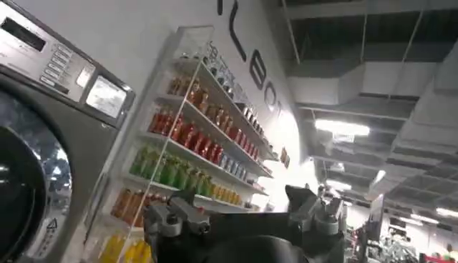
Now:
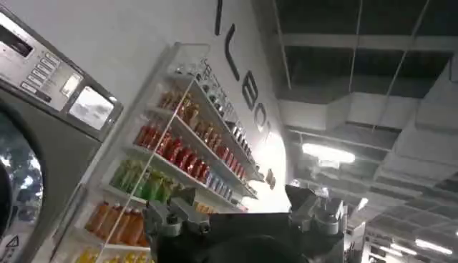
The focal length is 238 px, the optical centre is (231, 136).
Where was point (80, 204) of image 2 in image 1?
[104, 192]
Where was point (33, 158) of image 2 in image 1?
[59, 148]
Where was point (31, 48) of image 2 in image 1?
[44, 42]
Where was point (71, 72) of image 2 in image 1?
[83, 63]
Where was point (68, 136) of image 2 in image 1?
[88, 125]
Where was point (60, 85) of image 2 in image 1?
[75, 76]
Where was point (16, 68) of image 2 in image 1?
[33, 63]
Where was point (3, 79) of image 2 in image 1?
[24, 74]
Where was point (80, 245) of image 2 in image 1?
[109, 229]
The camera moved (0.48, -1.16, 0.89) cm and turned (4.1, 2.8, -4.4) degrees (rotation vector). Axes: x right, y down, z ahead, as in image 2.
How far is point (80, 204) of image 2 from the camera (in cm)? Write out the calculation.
Same point in image 1: (104, 192)
Lens distortion: small
Corrected for the turn = (104, 192) rotated by (-4.1, -2.8, 4.4) degrees = (81, 201)
Disparity in y = 201 - 204 = -3 px, too small to triangulate
Estimated depth ≈ 138.6 cm
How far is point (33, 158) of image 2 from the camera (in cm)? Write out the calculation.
Same point in image 1: (59, 148)
Lens distortion: small
Corrected for the turn = (59, 148) rotated by (-4.1, -2.8, 4.4) degrees = (39, 152)
Disparity in x = 39 - 33 = 6 px, too small to triangulate
Estimated depth ≈ 46.7 cm
